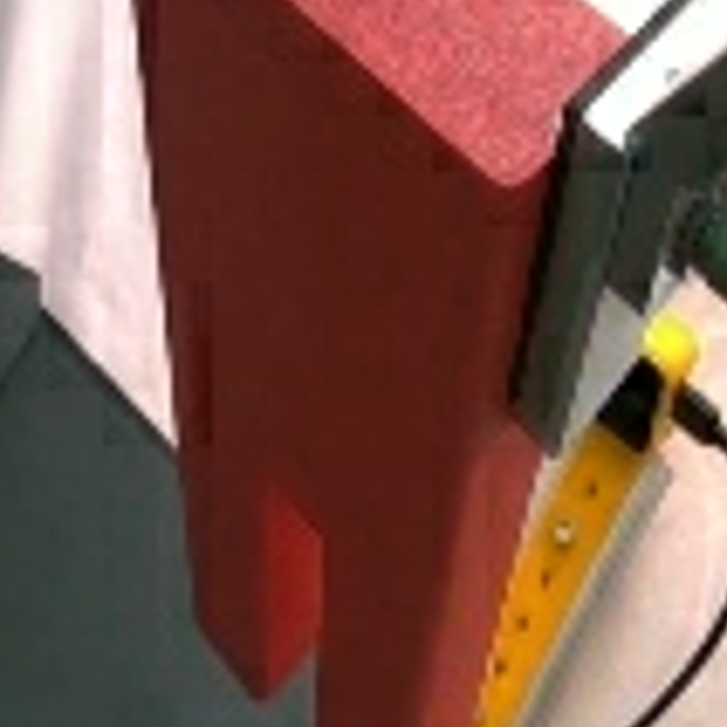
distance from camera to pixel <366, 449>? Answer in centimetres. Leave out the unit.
14.8

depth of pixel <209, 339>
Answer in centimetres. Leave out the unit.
16.7

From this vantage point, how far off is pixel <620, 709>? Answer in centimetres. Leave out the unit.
54.3

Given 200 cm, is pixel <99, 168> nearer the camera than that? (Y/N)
Y

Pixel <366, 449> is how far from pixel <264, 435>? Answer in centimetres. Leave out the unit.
2.6

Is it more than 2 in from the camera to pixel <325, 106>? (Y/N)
Y

